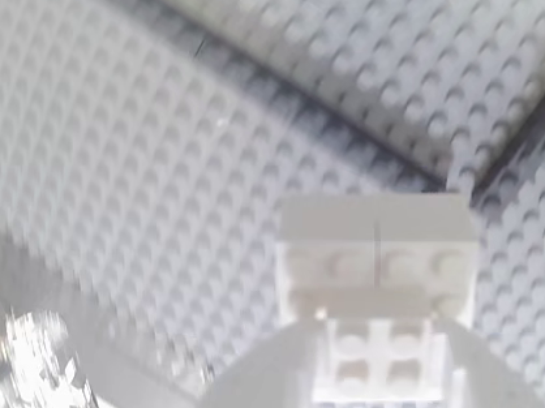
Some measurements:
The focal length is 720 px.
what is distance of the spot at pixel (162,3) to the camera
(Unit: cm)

about 14.9 cm

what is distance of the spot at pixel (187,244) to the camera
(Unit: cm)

about 17.8 cm

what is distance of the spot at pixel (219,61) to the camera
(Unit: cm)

about 15.0 cm

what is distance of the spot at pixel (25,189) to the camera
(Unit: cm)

about 19.1 cm

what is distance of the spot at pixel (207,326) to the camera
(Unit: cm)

about 19.1 cm

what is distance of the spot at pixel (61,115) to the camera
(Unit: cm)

about 17.5 cm

